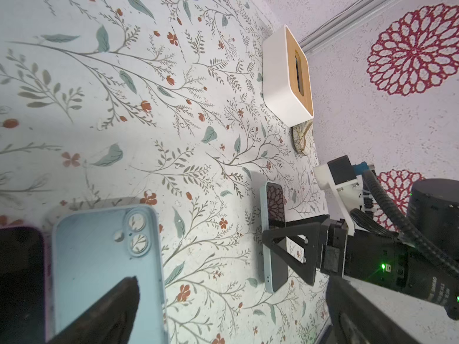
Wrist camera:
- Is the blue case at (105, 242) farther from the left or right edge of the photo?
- Right.
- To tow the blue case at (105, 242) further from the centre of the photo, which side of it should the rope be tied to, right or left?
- Left.
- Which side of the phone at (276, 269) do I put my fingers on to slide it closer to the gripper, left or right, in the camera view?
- Right.
